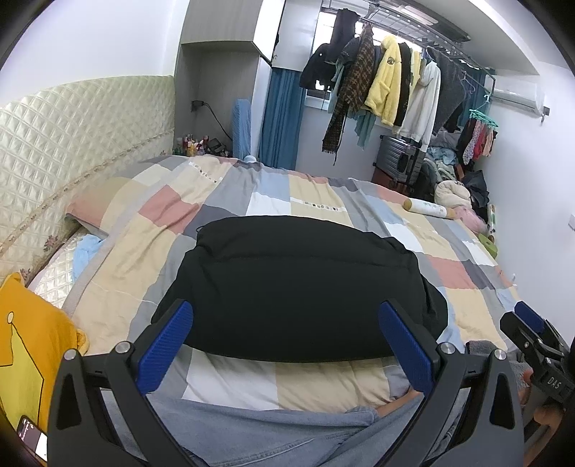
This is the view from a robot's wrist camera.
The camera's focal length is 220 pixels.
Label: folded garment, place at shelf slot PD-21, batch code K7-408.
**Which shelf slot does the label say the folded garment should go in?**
The folded garment should go in shelf slot PD-21.

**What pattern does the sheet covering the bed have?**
Multicoloured stripes and blocks

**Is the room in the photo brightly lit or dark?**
Brightly lit

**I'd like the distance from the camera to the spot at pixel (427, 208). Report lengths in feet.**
Looking through the camera, the spot at pixel (427, 208) is about 3.3 feet away.

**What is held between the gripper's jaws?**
Nothing

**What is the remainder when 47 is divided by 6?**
The remainder is 5.

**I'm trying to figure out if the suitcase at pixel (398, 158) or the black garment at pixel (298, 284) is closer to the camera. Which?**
Of the two, the suitcase at pixel (398, 158) and the black garment at pixel (298, 284), the one nearest the camera is the black garment.

